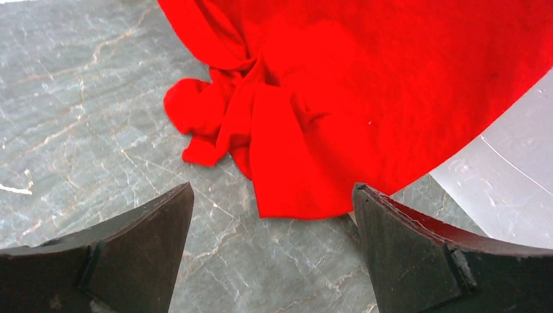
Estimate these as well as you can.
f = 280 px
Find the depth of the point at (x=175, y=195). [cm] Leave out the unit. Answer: 12.3
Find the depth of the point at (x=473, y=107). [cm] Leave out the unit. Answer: 18.2
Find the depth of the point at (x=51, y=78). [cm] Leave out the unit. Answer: 30.8
